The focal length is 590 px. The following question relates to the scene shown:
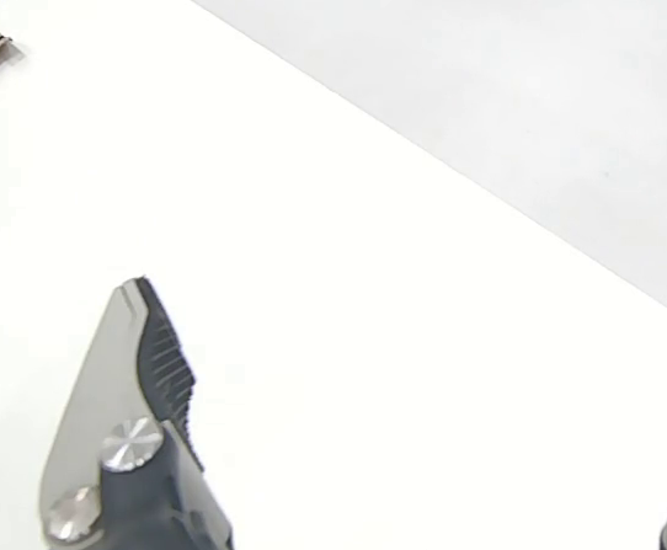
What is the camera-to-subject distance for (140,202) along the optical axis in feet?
1.701

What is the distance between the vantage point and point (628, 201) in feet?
3.360

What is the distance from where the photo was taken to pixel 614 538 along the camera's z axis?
28.9 centimetres

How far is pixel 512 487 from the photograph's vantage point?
12.64 inches

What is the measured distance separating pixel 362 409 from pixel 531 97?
3.452 feet

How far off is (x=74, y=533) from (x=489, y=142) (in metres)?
1.207

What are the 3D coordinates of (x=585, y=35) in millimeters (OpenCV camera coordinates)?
(578, -577, 1262)

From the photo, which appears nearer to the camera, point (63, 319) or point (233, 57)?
point (63, 319)

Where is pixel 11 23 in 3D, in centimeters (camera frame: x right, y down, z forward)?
(-34.7, -27.6, 70.6)

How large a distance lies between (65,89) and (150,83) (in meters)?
0.091

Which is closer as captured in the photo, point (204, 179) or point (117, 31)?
point (204, 179)

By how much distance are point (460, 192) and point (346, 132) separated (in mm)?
117

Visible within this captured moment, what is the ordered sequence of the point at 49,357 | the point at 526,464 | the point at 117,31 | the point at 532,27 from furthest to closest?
1. the point at 532,27
2. the point at 117,31
3. the point at 49,357
4. the point at 526,464

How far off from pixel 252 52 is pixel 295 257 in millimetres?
231

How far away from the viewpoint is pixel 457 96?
1285mm

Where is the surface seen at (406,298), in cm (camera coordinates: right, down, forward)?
(4.8, 1.3, 39.9)

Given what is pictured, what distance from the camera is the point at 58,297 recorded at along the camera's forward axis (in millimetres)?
500

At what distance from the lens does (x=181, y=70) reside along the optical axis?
58.0cm

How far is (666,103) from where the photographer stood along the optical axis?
109.7 centimetres

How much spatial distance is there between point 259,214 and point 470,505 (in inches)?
10.40

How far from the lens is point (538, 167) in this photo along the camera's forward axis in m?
1.126

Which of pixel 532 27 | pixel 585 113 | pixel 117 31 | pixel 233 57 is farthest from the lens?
pixel 532 27

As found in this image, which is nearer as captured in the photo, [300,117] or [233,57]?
[300,117]
